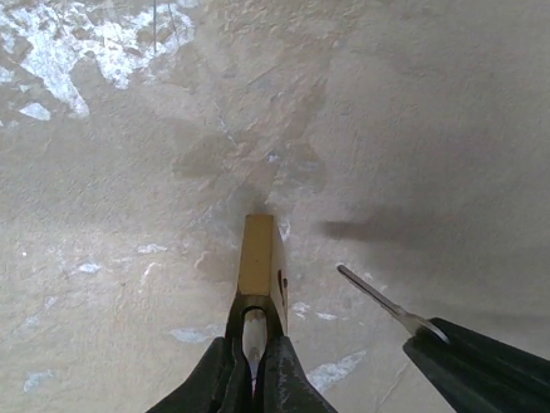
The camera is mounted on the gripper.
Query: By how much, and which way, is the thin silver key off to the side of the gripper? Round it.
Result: Right 5 centimeters.
